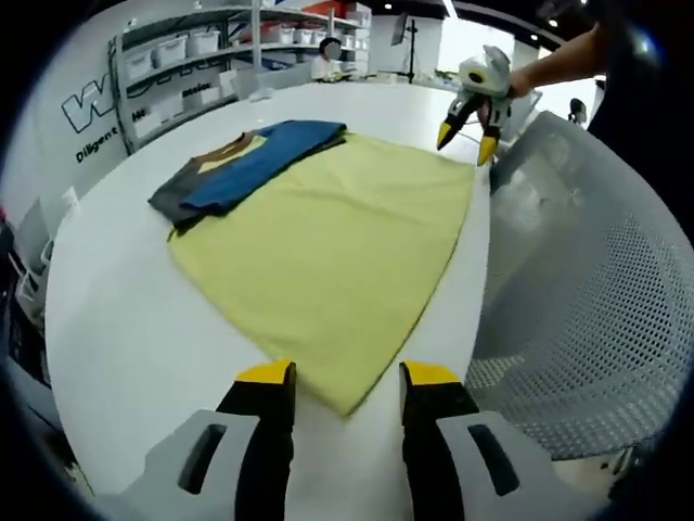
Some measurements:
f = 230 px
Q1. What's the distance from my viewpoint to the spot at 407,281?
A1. 6.8 inches

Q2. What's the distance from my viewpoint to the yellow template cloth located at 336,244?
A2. 7.7 inches

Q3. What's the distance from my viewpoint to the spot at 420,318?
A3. 6.1 inches

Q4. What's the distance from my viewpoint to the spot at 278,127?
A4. 15.4 inches

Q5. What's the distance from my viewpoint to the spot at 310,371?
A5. 5.0 inches

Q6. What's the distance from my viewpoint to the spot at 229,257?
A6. 7.3 inches

